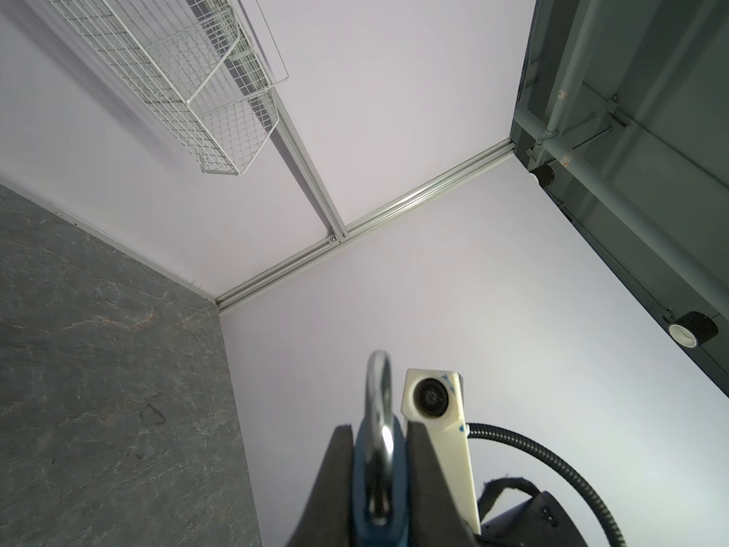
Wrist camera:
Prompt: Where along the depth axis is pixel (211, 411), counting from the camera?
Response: Roughly 63.2 centimetres

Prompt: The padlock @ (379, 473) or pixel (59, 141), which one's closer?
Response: The padlock @ (379, 473)

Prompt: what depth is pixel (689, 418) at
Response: Roughly 58.4 centimetres

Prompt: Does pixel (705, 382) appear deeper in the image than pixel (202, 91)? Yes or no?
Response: Yes

